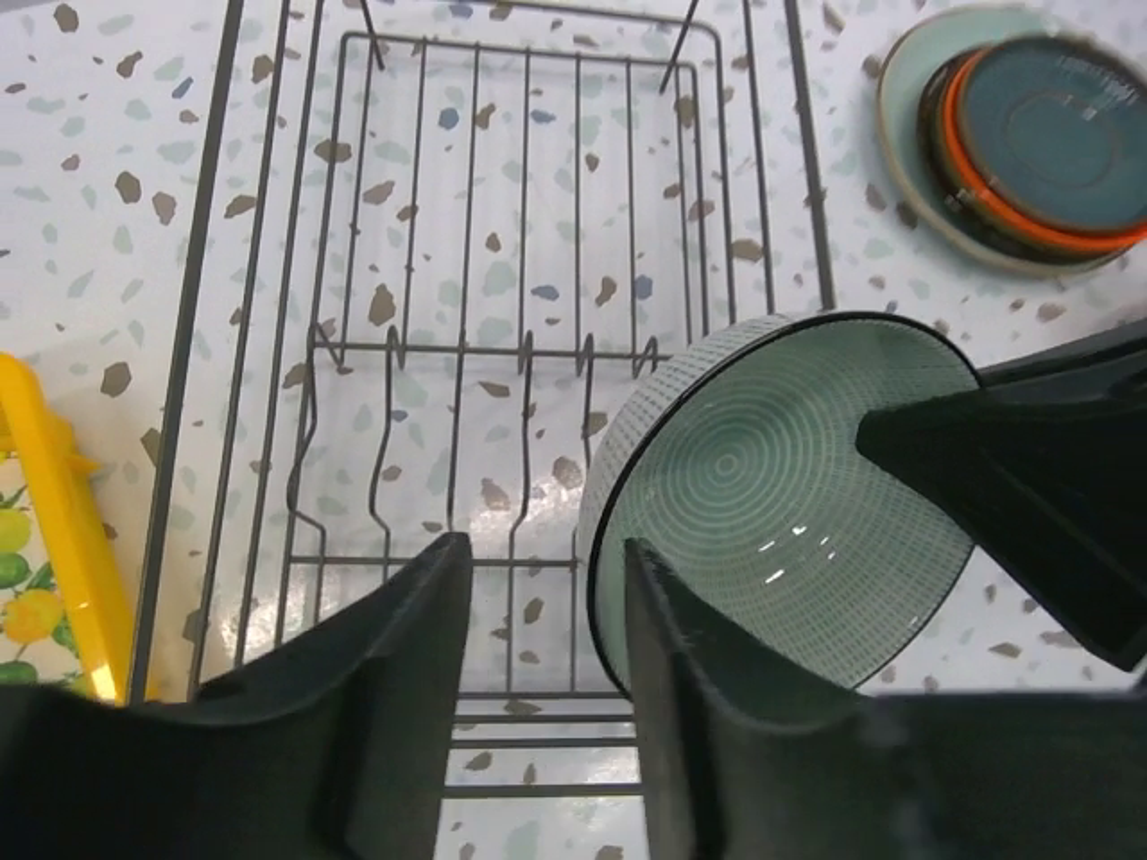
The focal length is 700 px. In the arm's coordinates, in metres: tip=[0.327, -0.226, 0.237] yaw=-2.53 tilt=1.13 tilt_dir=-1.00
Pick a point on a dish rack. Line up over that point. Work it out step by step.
Dish rack: at (499, 223)
Going straight down, the gripper lands at: (520, 605)
Error right in the image ≈ -0.018 m
Error up in the image ≈ 0.216 m
Image right, in the arm's axes = (cos(yaw), sin(yaw)) = (cos(-2.53), sin(-2.53)) = (-0.819, -0.574)
Image up, in the arm's axes = (-sin(yaw), cos(yaw)) = (0.574, -0.819)
Move = error right × image right + error up × image up = -0.018 × (-0.819, -0.574) + 0.216 × (0.574, -0.819) = (0.139, -0.167) m
Target = tip + move = (0.327, -0.226) + (0.139, -0.167) = (0.466, -0.393) m
Distance to move = √(0.139² + (-0.167)²) = 0.217 m
Lined up to begin with (within 0.02 m)? 0.217 ≥ 0.02, so no
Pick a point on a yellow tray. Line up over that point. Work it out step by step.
Yellow tray: at (90, 583)
Going straight down, the gripper lands at: (520, 605)
Error right in the image ≈ -0.176 m
Error up in the image ≈ 0.004 m
Image right, in the arm's axes = (cos(yaw), sin(yaw)) = (cos(-2.53), sin(-2.53)) = (-0.819, -0.574)
Image up, in the arm's axes = (-sin(yaw), cos(yaw)) = (0.574, -0.819)
Move = error right × image right + error up × image up = -0.176 × (-0.819, -0.574) + 0.004 × (0.574, -0.819) = (0.146, 0.098) m
Target = tip + move = (0.327, -0.226) + (0.146, 0.098) = (0.473, -0.128) m
Distance to move = √(0.146² + 0.098²) = 0.176 m
Lined up to begin with (within 0.02 m)? 0.176 ≥ 0.02, so no
